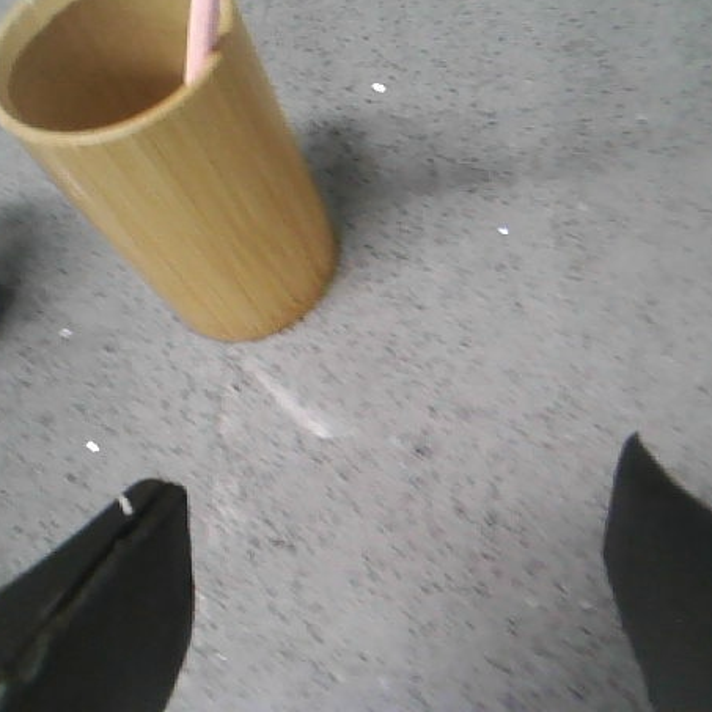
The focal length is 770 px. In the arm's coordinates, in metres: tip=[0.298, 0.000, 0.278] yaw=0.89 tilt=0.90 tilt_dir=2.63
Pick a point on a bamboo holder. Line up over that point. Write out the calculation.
Bamboo holder: pixel (189, 173)
Going straight down, the gripper lands at: (505, 660)
Gap right in the picture ≈ -0.075 m
Gap up in the picture ≈ 0.127 m
Picture right, in the arm's axes = (cos(yaw), sin(yaw)) = (cos(0.89), sin(0.89)) = (0.629, 0.777)
Picture up, in the arm's axes = (-sin(yaw), cos(yaw)) = (-0.777, 0.629)
Move = gap right × picture right + gap up × picture up = -0.075 × (0.629, 0.777) + 0.127 × (-0.777, 0.629) = (-0.146, 0.022) m
Target = tip + move = (0.298, 0.000) + (-0.146, 0.022) = (0.152, 0.022) m
Distance to move = √((-0.146)² + 0.022²) = 0.148 m
Lined up before moving (within 0.02 m)? 0.148 ≥ 0.02, so no
